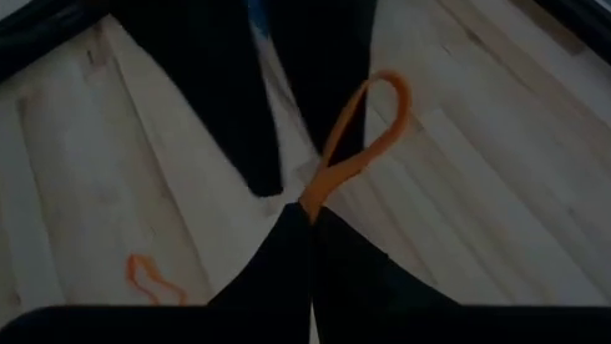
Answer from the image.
Find the real distance, not the image one, between the surface at (600, 178) and the surface at (484, 201).
(A) 0.04 meters (B) 0.01 meters (C) 0.02 meters (D) 0.09 meters
-> (D) 0.09 meters
Find the real distance, not the image one, between the surface at (66, 140) and the surface at (139, 239).
(A) 0.25 meters (B) 0.15 meters
-> (B) 0.15 meters
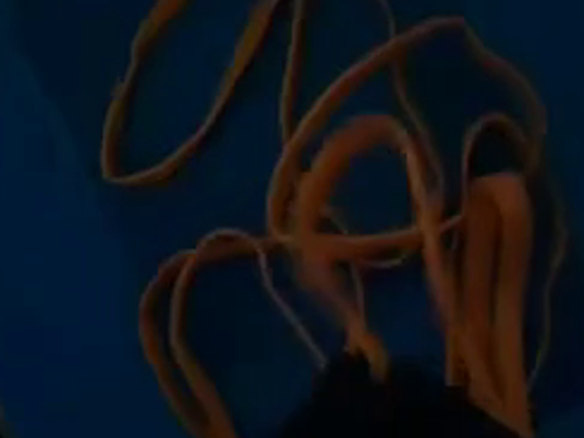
Find the real distance, not the image one, between the surface at (297, 372) and the surface at (3, 276).
(A) 0.08 meters (B) 0.04 meters
-> (A) 0.08 meters
Find the real distance, not the image one, between the surface at (101, 355) and the surface at (61, 5).
(A) 0.06 meters (B) 0.09 meters
-> (B) 0.09 meters
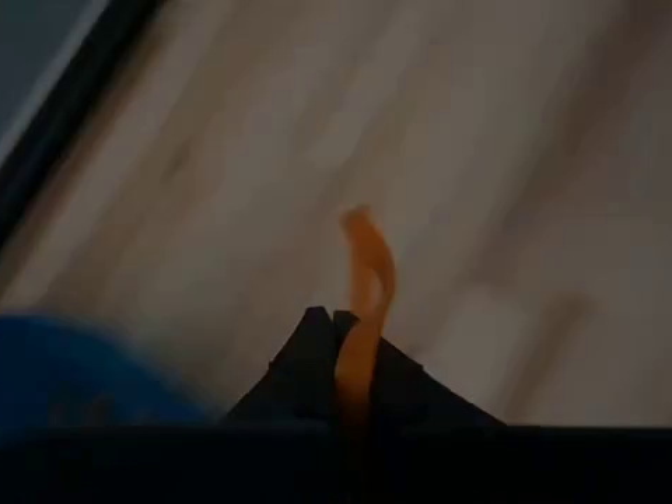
Find the real distance, not the image one, between the basket at (42, 388) and the surface at (443, 275).
(A) 0.24 meters (B) 0.39 meters
-> (A) 0.24 meters
Find the real distance, not the image one, between the surface at (574, 143) and the surface at (646, 423).
(A) 0.10 meters (B) 0.16 meters (C) 0.06 meters
-> (B) 0.16 meters
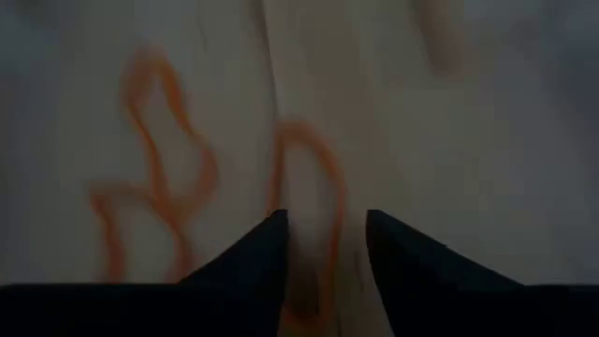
Find the real distance, not the image one, between the surface at (317, 90) and the surface at (200, 56).
(A) 0.04 meters (B) 0.06 meters
-> (B) 0.06 meters
Find the real distance, not the image one, between the surface at (146, 63) and the surface at (151, 250).
(A) 0.04 meters (B) 0.09 meters (C) 0.02 meters (D) 0.06 meters
-> (B) 0.09 meters
